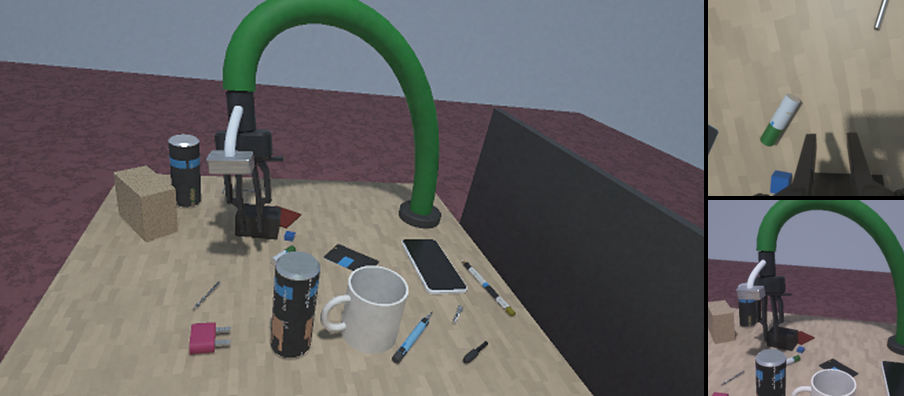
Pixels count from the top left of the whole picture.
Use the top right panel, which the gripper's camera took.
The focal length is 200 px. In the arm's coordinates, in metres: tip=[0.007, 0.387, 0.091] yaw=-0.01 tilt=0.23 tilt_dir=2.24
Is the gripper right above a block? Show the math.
Block: pixel (779, 181)
Where the gripper would land: (839, 117)
Offset right in the picture ≈ -0.055 m
Offset up in the picture ≈ -0.059 m
Picture right, in the arm's axes = (cos(yaw), sin(yaw)) = (cos(-0.01), sin(-0.01)) = (1.000, -0.010)
Picture up, in the arm's axes = (-sin(yaw), cos(yaw)) = (0.010, 1.000)
Move = offset right · picture right + offset up · picture up = -0.055 · (1.000, -0.010) + (-0.059) · (0.010, 1.000) = (-0.056, -0.058) m
New position = tip + move = (0.007, 0.387) + (-0.056, -0.058) = (-0.049, 0.329) m
Distance to move = √((-0.056)² + (-0.058)²) = 0.081 m
Lined up (within 0.02 m)? 0.081 ≥ 0.02, so no
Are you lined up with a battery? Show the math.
Battery: pixel (779, 120)
Where the gripper would land: (839, 117)
Offset right in the picture ≈ -0.051 m
Offset up in the picture ≈ 0.001 m
Picture right, in the arm's axes = (cos(yaw), sin(yaw)) = (cos(-0.01), sin(-0.01)) = (1.000, -0.010)
Picture up, in the arm's axes = (-sin(yaw), cos(yaw)) = (0.010, 1.000)
Move = offset right · picture right + offset up · picture up = -0.051 · (1.000, -0.010) + 0.001 · (0.010, 1.000) = (-0.051, 0.002) m
New position = tip + move = (0.007, 0.387) + (-0.051, 0.002) = (-0.044, 0.389) m
Distance to move = √((-0.051)² + 0.002²) = 0.051 m
Lined up (within 0.02 m)? 0.051 ≥ 0.02, so no
